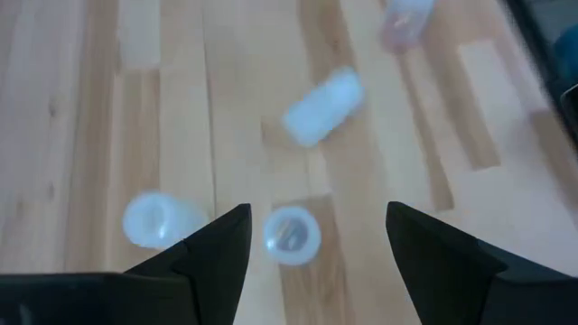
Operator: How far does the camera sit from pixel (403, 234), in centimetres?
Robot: Its depth is about 9 cm.
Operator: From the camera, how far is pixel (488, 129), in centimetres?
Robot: 23 cm from the camera.
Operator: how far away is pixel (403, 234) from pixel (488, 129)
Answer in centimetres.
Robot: I'd say 19 cm.
